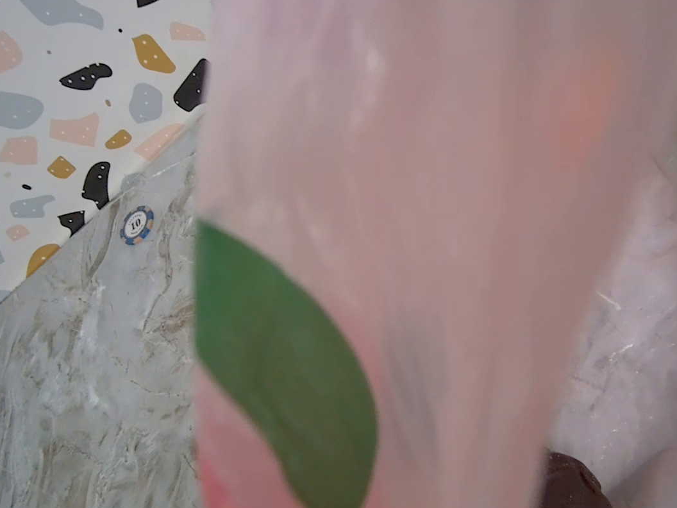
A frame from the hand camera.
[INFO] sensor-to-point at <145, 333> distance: 393 mm
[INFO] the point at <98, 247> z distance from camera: 474 mm
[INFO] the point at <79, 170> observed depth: 504 mm
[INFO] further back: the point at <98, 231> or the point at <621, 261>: The point at <98, 231>
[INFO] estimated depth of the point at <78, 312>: 446 mm
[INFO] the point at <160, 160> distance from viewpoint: 492 mm
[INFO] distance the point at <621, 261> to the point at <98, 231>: 481 mm
